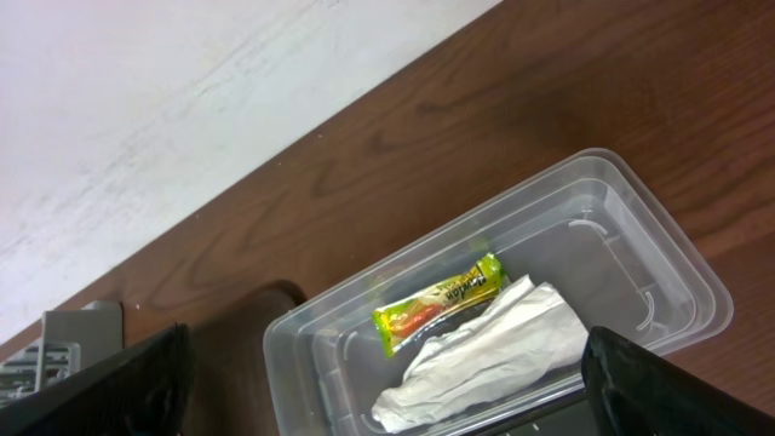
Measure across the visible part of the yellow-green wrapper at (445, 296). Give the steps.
True size: about 13.0 cm
Endpoints: (380, 334), (501, 264)
Size in the image = sqrt((501 - 380)^2 + (334 - 264)^2) = 140 px
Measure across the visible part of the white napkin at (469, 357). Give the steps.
True size: about 6.3 cm
Endpoints: (452, 332), (496, 398)
Size in the image = sqrt((496 - 452)^2 + (398 - 332)^2) = 79 px
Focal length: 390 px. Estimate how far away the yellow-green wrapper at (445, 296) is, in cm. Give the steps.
Depth = focal length * true size / size in the image = 390 * 13.0 / 140 = 36.2 cm
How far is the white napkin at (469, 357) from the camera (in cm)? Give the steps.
Depth = focal length * true size / size in the image = 390 * 6.3 / 79 = 31.1 cm
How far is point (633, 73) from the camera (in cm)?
36.9
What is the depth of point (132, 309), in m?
0.613
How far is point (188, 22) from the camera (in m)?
0.375
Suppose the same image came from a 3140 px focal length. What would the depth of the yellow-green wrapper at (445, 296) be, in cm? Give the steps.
Depth = focal length * true size / size in the image = 3140 * 13.0 / 140 = 291.6 cm
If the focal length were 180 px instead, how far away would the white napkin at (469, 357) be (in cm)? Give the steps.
Depth = focal length * true size / size in the image = 180 * 6.3 / 79 = 14.4 cm
